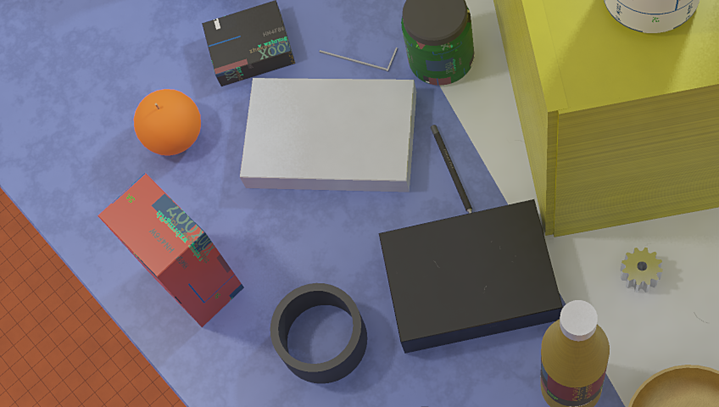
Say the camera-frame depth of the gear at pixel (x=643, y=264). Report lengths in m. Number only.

1.20

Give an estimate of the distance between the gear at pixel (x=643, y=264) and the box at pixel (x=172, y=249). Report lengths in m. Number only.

0.47

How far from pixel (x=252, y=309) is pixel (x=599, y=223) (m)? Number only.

0.37

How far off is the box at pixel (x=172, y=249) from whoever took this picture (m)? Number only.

1.12

